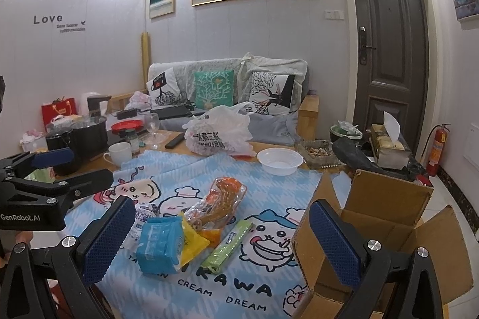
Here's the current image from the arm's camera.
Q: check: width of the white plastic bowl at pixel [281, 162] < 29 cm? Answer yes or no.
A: yes
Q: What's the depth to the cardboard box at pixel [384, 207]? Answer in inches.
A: approximately 8 in
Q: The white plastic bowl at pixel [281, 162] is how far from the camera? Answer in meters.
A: approximately 0.63 m
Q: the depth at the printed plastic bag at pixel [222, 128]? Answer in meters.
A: approximately 0.64 m
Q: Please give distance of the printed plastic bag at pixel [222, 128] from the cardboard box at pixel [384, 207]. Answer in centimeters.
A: approximately 50 cm
